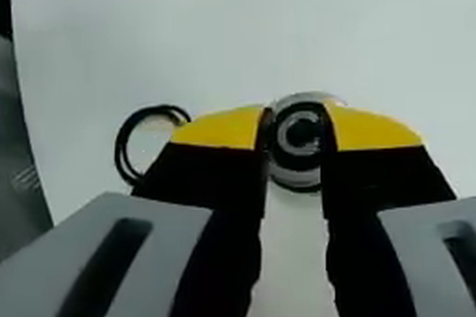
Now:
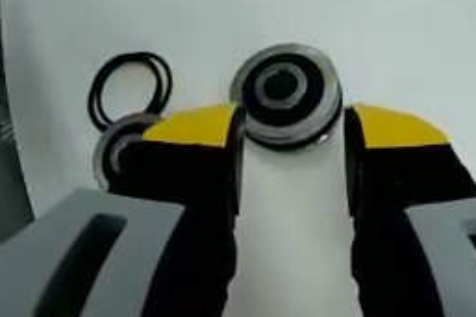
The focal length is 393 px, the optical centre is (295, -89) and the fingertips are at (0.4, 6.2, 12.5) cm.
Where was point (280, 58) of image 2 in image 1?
[299, 106]
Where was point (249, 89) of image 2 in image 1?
[272, 136]
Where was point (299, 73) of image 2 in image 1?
[315, 120]
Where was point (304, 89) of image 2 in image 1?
[319, 137]
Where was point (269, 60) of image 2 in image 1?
[289, 108]
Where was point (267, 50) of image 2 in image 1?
[285, 100]
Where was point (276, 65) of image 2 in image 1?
[297, 114]
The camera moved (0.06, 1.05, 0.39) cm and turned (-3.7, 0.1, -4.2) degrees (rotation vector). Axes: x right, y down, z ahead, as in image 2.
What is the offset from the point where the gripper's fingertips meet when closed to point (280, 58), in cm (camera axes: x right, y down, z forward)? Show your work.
In image 1: (299, 106)
Lens distortion: too large to triangulate
Estimated depth ~ 14.5 cm
Right of the camera ~ -0.6 cm
Down from the camera ~ 5.7 cm
Offset = (right, down, depth) - fingertips = (-0.6, 5.7, 14.5) - (0.4, 6.2, 12.5) = (-1.0, -0.5, 2.0) cm
Between the fingers? no
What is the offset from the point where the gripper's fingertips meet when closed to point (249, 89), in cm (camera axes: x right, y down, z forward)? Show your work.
In image 1: (272, 136)
Lens distortion: too large to triangulate
Estimated depth ~ 13.7 cm
Right of the camera ~ -1.7 cm
Down from the camera ~ 6.7 cm
Offset = (right, down, depth) - fingertips = (-1.7, 6.7, 13.7) - (0.4, 6.2, 12.5) = (-2.1, 0.5, 1.2) cm
Between the fingers? maybe
